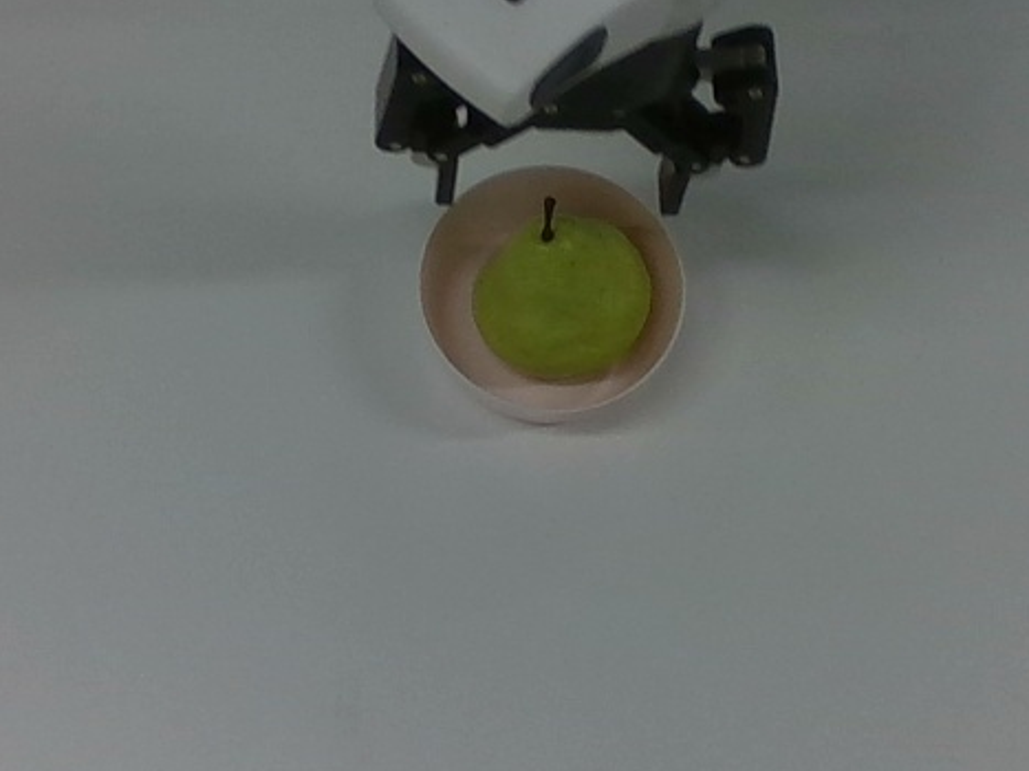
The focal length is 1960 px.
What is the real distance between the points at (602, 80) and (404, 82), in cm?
8.5
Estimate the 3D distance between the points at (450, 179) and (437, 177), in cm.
0.8
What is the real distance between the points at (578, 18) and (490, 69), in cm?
3.1
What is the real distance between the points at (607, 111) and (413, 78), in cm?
7.5
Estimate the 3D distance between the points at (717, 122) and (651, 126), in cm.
4.5
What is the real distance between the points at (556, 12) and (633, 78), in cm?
7.4
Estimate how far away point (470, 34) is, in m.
0.606
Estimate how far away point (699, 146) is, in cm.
76.2
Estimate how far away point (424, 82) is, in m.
0.720
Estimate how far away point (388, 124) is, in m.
0.745
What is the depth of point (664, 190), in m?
0.803
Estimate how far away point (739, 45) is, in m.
0.729
